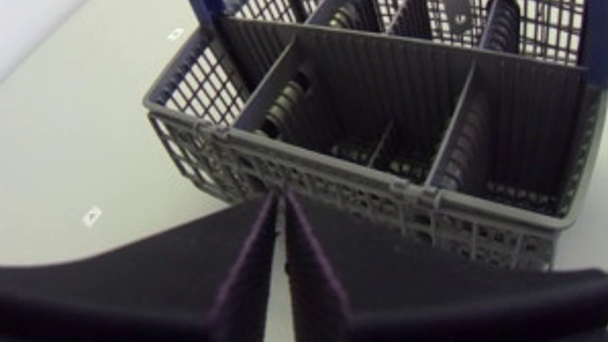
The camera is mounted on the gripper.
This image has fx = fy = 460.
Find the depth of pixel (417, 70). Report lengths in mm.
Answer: 217 millimetres
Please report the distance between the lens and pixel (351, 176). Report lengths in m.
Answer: 0.185 metres
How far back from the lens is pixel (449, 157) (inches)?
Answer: 7.4 inches
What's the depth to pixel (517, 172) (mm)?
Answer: 237 millimetres
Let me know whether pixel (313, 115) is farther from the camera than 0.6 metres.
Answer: No
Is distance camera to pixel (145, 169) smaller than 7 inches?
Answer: No
